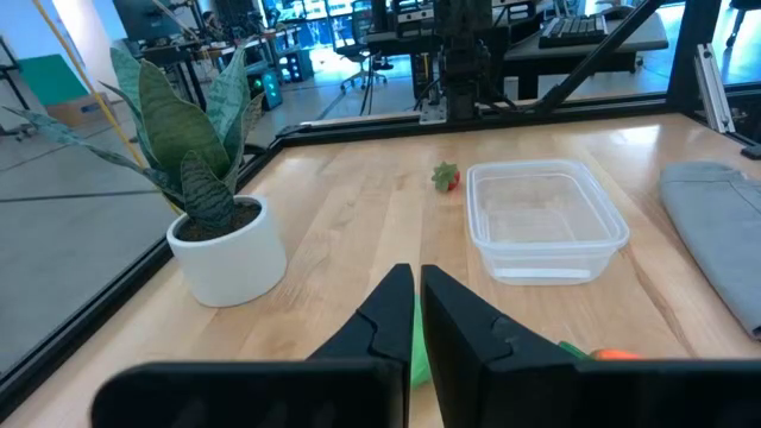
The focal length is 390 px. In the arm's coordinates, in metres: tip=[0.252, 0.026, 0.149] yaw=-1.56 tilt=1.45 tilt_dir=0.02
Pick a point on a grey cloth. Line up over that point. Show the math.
Grey cloth: pixel (709, 195)
Where the gripper would land: below the image
Error right in the image: about 0.308 m
Error up in the image: about 0.269 m
Image right, in the arm's axes = (cos(yaw), sin(yaw)) = (cos(-1.56), sin(-1.56)) = (0.011, -1.000)
Image up, in the arm's axes = (-sin(yaw), cos(yaw)) = (1.000, 0.011)
Move = error right * image right + error up * image up = 0.308 * (0.011, -1.000) + 0.269 * (1.000, 0.011) = (0.272, -0.305) m
Target = tip + move = (0.252, 0.026) + (0.272, -0.305) = (0.524, -0.279) m
Length of the move = sqrt(0.272^2 + (-0.305)^2) = 0.409 m
Lined up before moving (within 0.02 m)? 0.409 >= 0.02, so no
